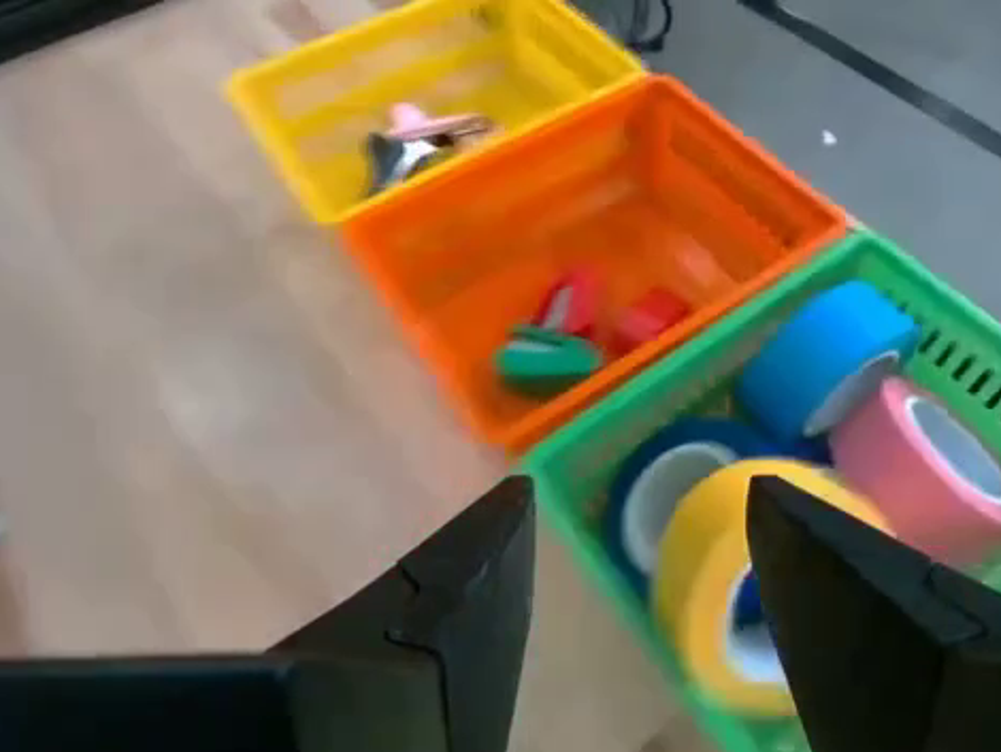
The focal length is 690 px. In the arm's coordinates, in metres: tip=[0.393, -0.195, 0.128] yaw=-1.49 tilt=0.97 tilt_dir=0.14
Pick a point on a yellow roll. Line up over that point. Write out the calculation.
Yellow roll: at (712, 565)
Where the gripper would land: (655, 635)
Error right in the picture ≈ 0.014 m
Error up in the picture ≈ 0.009 m
Picture right, in the arm's axes = (cos(yaw), sin(yaw)) = (cos(-1.49), sin(-1.49)) = (0.081, -0.997)
Picture up, in the arm's axes = (-sin(yaw), cos(yaw)) = (0.997, 0.081)
Move = error right × picture right + error up × picture up = 0.014 × (0.081, -0.997) + 0.009 × (0.997, 0.081) = (0.010, -0.013) m
New position = tip + move = (0.393, -0.195) + (0.010, -0.013) = (0.403, -0.208) m
Length of the move = √(0.010² + (-0.013)²) = 0.016 m
Lined up before the move (within 0.02 m)? 0.016 < 0.02, so yes
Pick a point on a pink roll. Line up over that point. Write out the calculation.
Pink roll: at (923, 473)
Where the gripper would land: (655, 635)
Error right in the picture ≈ 0.080 m
Error up in the picture ≈ 0.044 m
Picture right, in the arm's axes = (cos(yaw), sin(yaw)) = (cos(-1.49), sin(-1.49)) = (0.081, -0.997)
Picture up, in the arm's axes = (-sin(yaw), cos(yaw)) = (0.997, 0.081)
Move = error right × picture right + error up × picture up = 0.080 × (0.081, -0.997) + 0.044 × (0.997, 0.081) = (0.050, -0.076) m
New position = tip + move = (0.393, -0.195) + (0.050, -0.076) = (0.443, -0.271) m
Length of the move = √(0.050² + (-0.076)²) = 0.091 m
Lined up before the move (within 0.02 m)? 0.091 ≥ 0.02, so no
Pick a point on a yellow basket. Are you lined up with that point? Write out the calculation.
Yellow basket: at (318, 107)
Where the gripper would land: (655, 635)
Error right in the picture ≈ -0.147 m
Error up in the picture ≈ 0.245 m
Picture right, in the arm's axes = (cos(yaw), sin(yaw)) = (cos(-1.49), sin(-1.49)) = (0.081, -0.997)
Picture up, in the arm's axes = (-sin(yaw), cos(yaw)) = (0.997, 0.081)
Move = error right × picture right + error up × picture up = -0.147 × (0.081, -0.997) + 0.245 × (0.997, 0.081) = (0.232, 0.166) m
New position = tip + move = (0.393, -0.195) + (0.232, 0.166) = (0.625, -0.029) m
Length of the move = √(0.232² + 0.166²) = 0.285 m
Lined up (within 0.02 m)? 0.285 ≥ 0.02, so no
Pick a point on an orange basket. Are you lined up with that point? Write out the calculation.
Orange basket: at (731, 182)
Where the gripper would land: (655, 635)
Error right in the picture ≈ 0.041 m
Error up in the picture ≈ 0.178 m
Picture right, in the arm's axes = (cos(yaw), sin(yaw)) = (cos(-1.49), sin(-1.49)) = (0.081, -0.997)
Picture up, in the arm's axes = (-sin(yaw), cos(yaw)) = (0.997, 0.081)
Move = error right × picture right + error up × picture up = 0.041 × (0.081, -0.997) + 0.178 × (0.997, 0.081) = (0.181, -0.026) m
New position = tip + move = (0.393, -0.195) + (0.181, -0.026) = (0.574, -0.221) m
Length of the move = √(0.181² + (-0.026)²) = 0.183 m
Lined up (within 0.02 m)? 0.183 ≥ 0.02, so no
